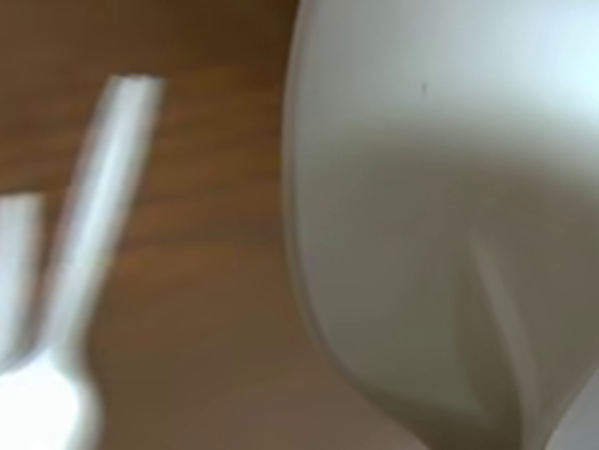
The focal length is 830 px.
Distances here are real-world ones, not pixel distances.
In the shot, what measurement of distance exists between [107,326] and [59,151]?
0.066 meters

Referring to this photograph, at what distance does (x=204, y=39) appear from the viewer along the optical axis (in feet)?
1.062

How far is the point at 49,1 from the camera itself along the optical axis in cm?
33.3

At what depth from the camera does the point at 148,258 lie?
31.8cm

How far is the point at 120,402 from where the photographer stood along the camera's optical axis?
0.314m

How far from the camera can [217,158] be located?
1.046ft

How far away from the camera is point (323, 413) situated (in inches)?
11.98

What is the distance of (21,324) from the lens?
0.320 metres

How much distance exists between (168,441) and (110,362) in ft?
0.115

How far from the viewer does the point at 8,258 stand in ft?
1.063

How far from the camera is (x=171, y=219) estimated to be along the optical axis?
0.318 metres

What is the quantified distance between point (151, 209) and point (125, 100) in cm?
4.2

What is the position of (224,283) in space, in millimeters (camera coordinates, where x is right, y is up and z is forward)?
(-25, -21, 313)

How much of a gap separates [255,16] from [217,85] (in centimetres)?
3.0

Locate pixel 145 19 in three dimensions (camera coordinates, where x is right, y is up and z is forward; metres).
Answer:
(-0.054, 0.076, 0.327)

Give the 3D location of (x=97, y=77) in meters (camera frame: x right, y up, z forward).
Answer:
(-0.071, 0.054, 0.327)

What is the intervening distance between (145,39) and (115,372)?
0.401 ft
